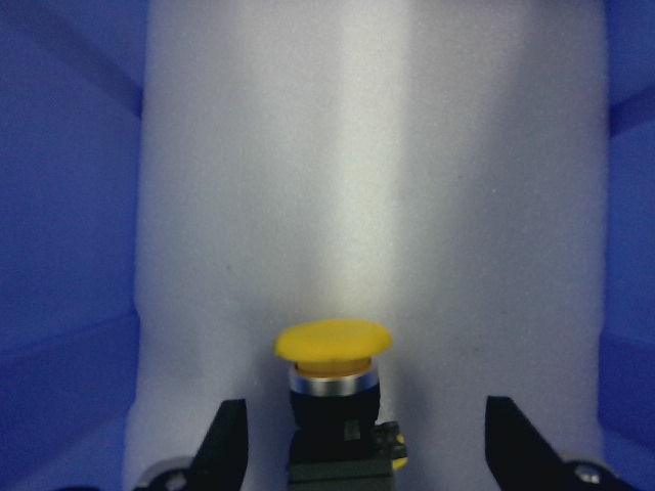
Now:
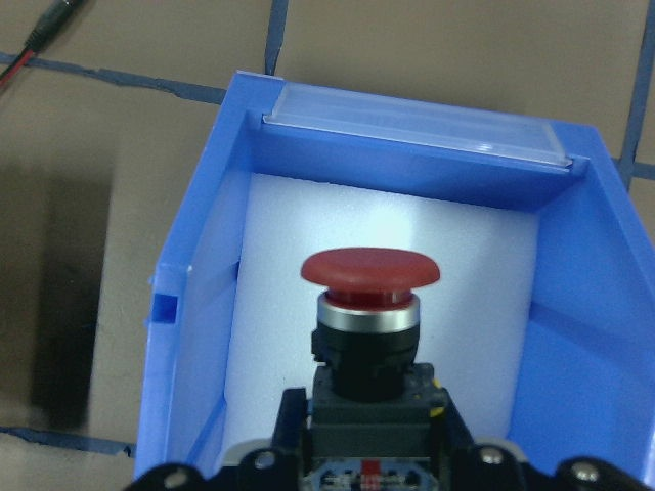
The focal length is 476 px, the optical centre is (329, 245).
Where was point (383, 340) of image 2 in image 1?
moved
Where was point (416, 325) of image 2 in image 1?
moved
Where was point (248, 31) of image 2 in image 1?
out of view
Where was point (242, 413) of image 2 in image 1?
[164, 332]
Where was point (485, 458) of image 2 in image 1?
on the gripper
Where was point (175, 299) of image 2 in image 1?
out of view
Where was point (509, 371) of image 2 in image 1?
[590, 224]
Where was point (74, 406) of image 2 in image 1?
out of view
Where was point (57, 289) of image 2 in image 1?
out of view
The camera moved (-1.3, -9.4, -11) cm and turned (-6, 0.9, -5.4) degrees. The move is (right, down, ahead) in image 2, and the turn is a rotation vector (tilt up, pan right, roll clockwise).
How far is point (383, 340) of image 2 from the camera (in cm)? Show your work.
In image 1: it moved, so can't triangulate
Depth ≈ 13.3 cm
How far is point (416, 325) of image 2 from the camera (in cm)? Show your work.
In image 1: it moved, so can't triangulate
Depth ≈ 14.0 cm
